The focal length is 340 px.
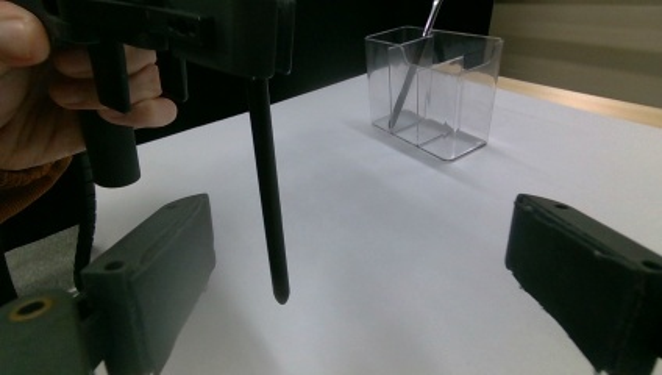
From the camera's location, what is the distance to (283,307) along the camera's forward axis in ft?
0.70

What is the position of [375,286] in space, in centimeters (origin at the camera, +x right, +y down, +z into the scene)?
(2.9, 6.4, 21.7)

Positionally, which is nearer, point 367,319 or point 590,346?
point 590,346

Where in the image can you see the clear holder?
(436, 86)

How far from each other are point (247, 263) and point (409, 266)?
116 millimetres

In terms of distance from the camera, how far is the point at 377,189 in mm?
302

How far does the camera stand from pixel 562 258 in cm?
7.3

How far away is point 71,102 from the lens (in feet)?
0.49

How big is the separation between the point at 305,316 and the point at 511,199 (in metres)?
0.18

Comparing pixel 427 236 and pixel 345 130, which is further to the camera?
pixel 345 130

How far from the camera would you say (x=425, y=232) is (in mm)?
251

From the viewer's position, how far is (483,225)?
249 mm

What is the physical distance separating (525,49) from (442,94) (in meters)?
1.46

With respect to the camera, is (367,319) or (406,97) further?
(406,97)

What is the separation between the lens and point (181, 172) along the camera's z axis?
37.8 cm

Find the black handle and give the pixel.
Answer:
[266, 194]

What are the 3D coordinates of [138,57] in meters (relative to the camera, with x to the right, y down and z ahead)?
(-0.090, -0.061, 0.158)

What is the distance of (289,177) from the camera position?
33.8 cm

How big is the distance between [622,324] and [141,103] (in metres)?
0.19
